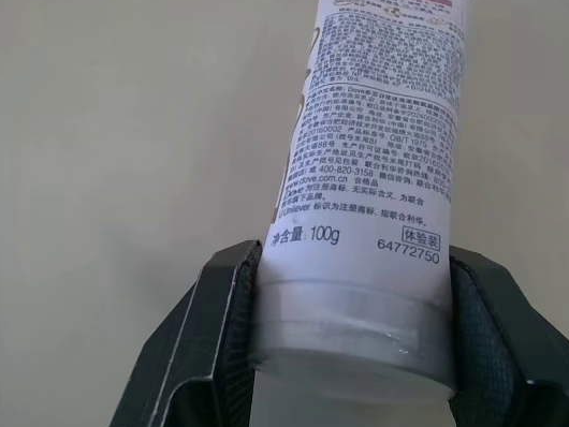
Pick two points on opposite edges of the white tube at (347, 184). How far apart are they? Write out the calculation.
Physical size ~ 3.6 cm
Edge pixels: (281, 182), (449, 189)
Size in pixels = sqrt((449 - 281)**2 + (189 - 182)**2) = 168 px
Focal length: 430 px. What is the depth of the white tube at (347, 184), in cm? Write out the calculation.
Depth = focal length * physical size / size in pixels = 430 * 3.6 / 168 = 9.2 cm
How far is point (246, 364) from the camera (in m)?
0.075
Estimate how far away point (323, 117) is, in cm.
9.5
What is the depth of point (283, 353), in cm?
7.1
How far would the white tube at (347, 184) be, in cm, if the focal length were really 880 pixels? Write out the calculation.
Depth = focal length * physical size / size in pixels = 880 * 3.6 / 168 = 18.9 cm
